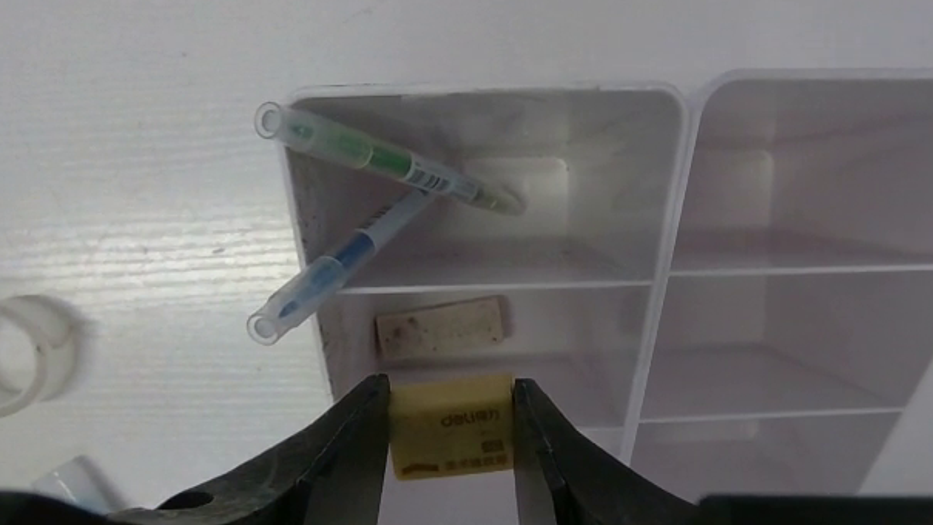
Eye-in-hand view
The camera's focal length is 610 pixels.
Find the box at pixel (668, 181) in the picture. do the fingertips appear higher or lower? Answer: lower
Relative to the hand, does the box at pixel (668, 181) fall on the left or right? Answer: right
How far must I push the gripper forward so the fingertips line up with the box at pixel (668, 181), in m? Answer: 0.039
